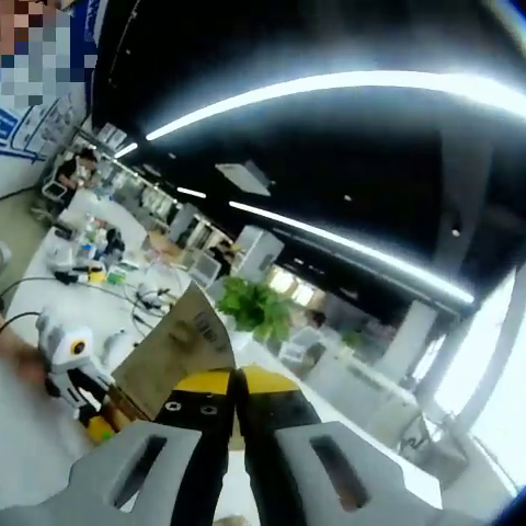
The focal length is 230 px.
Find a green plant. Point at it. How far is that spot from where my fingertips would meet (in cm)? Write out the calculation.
Where the fingertips would meet: at (253, 357), depth ≈ 12.8 cm
Green plant: at (256, 307), depth ≈ 92.6 cm
Forward = object depth - fingertip depth = 92.6 - 12.8 = 79.8 cm
Right of the fingertips ≈ 8.3 cm
Down from the fingertips ≈ 12.4 cm
Straight-line distance = √(forward² + right² + down²) = √(79.8² + 8.3² + 12.4²) = 81.2 cm
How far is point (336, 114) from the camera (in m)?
1.891
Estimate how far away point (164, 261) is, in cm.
149.5
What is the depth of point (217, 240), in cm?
624.0
